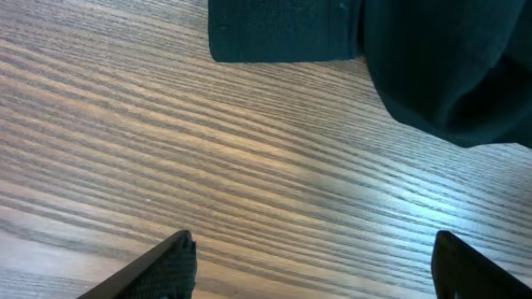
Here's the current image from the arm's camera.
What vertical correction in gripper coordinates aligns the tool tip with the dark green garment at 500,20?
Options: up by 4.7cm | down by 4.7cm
up by 4.7cm

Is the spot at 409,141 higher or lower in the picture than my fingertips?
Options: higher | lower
higher

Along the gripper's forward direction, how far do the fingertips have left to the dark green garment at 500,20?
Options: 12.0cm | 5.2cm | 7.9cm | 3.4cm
7.9cm

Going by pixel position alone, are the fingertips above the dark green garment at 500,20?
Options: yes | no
no

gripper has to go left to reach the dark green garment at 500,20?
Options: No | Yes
No

